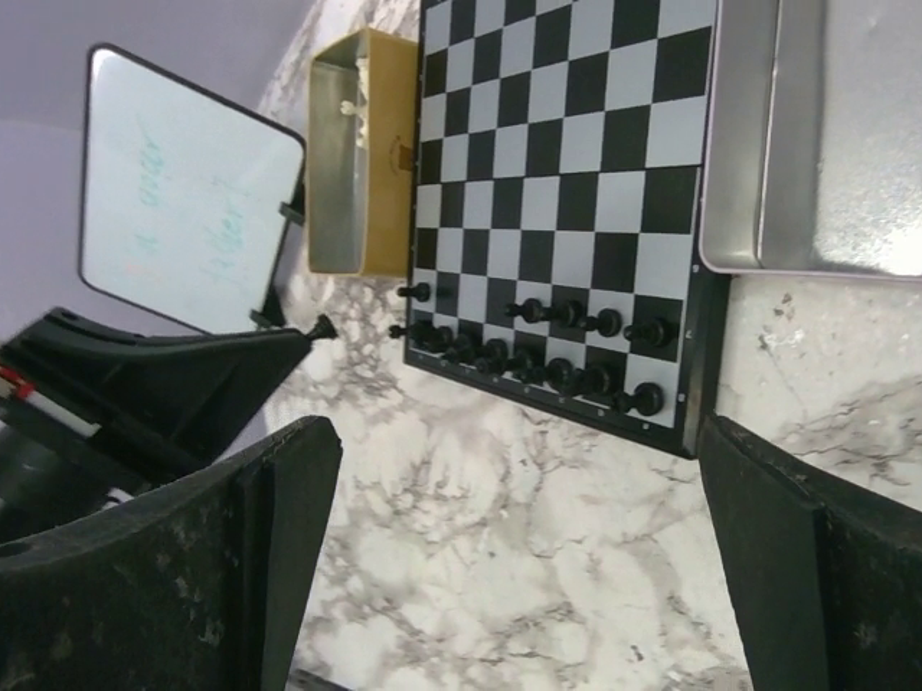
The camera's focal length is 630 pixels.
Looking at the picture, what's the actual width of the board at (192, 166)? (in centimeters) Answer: 20.6 cm
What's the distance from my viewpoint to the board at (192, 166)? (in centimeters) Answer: 63.3 cm
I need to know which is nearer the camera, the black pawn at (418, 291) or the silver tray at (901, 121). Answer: the silver tray
